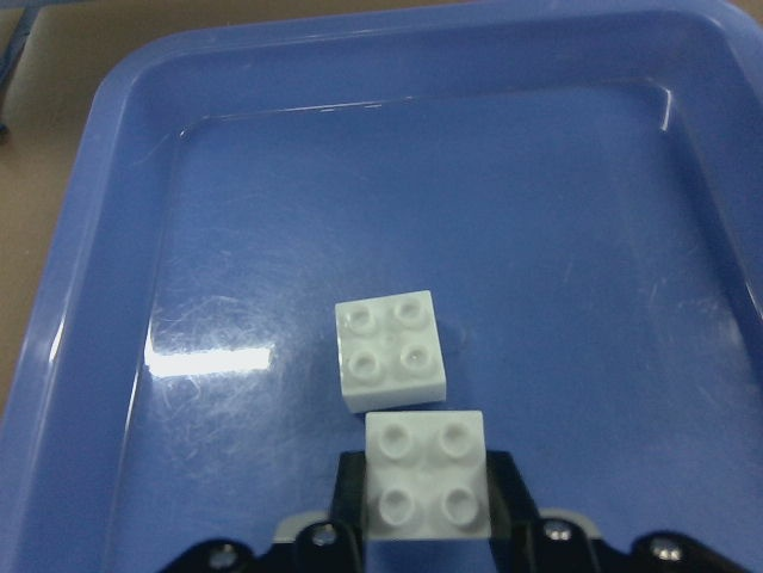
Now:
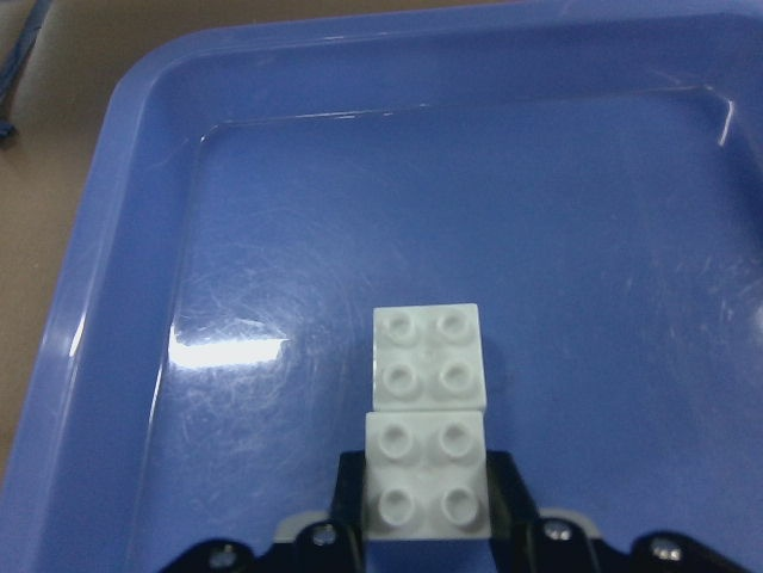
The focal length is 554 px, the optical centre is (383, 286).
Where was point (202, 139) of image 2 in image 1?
[181, 133]
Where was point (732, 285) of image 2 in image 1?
[668, 257]
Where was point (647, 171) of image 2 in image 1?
[594, 156]
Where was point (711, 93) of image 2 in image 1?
[651, 84]
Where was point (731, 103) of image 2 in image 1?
[669, 92]
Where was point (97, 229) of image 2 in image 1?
[82, 214]
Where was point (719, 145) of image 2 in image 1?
[662, 129]
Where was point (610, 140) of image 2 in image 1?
[560, 128]
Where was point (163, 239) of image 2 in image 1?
[145, 225]
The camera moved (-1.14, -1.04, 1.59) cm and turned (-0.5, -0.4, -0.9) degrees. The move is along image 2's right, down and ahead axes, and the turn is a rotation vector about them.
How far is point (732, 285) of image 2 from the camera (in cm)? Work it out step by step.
Match in image 1: (668, 257)
Lens distortion: small
Without the rotation = (668, 257) rotated by (0.5, 0.4, 0.9) degrees = (674, 257)
Shift in x = 674 - 732 = -58 px
Pixels from centre = 674 - 383 = 291 px
Depth = (focal length × move right - pixels from centre × move ahead) / shift = (554 × (-1.14) - 291 × 1.59) / (-58) = (-631.56 - 462.69) / (-58) = -1094.25 / (-58) = 18.9 cm
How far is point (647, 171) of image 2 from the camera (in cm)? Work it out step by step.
Match in image 1: (594, 156)
Lens distortion: small
Without the rotation = (594, 156) rotated by (0.5, 0.4, 0.9) degrees = (601, 154)
Shift in x = 601 - 647 = -46 px
Pixels from centre = 601 - 383 = 218 px
Depth = (focal length × move right - pixels from centre × move ahead) / shift = (554 × (-1.14) - 218 × 1.59) / (-46) = (-631.56 - 346.62) / (-46) = -978.18 / (-46) = 21.3 cm
